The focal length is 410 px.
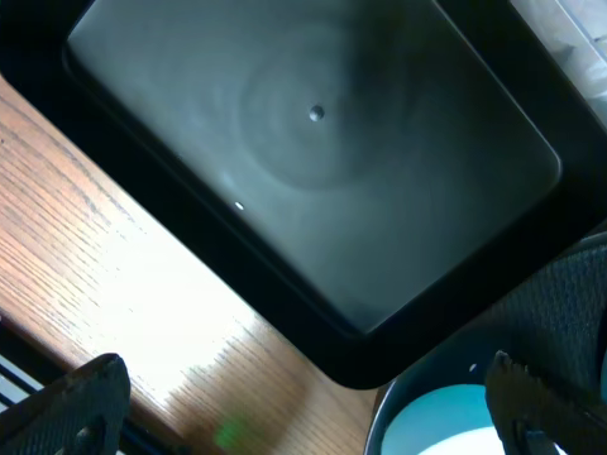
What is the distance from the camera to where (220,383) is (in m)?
0.286

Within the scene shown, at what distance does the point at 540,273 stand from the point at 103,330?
0.284 m

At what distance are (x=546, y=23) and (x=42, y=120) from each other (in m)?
0.269

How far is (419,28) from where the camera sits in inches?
8.46

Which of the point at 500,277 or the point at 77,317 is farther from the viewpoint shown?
the point at 77,317

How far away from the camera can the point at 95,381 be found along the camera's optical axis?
8.2 centimetres

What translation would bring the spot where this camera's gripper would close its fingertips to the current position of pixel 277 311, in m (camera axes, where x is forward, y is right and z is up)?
(0.149, -0.015, -0.016)

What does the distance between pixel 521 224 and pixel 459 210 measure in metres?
0.037

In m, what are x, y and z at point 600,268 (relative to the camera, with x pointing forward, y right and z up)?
(0.244, 0.179, -0.025)

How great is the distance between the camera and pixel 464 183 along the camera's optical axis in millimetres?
237

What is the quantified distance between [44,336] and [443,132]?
0.955 feet

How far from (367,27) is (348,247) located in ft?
0.405

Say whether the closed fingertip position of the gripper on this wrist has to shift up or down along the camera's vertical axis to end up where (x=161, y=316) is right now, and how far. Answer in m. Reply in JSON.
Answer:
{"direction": "down", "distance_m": 0.025}

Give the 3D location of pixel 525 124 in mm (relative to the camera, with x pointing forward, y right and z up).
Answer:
(226, 123, 57)

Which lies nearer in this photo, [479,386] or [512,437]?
[512,437]

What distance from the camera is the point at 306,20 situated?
0.217 meters

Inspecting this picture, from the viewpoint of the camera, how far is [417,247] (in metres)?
0.250

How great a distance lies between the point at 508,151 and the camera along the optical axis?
0.230m

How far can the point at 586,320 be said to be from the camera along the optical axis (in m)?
0.255

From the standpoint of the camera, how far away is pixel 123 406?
94mm

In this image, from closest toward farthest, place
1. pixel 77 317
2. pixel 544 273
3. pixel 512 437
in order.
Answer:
pixel 512 437, pixel 544 273, pixel 77 317

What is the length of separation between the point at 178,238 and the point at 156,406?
0.148m

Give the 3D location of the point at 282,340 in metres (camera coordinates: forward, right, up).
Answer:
(0.274, -0.014, -0.075)

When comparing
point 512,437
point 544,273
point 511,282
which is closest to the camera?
point 512,437

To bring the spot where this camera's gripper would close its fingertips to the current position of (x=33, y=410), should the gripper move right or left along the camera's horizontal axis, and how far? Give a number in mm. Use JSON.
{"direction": "left", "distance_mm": 44}

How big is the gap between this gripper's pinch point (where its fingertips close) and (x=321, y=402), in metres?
0.212
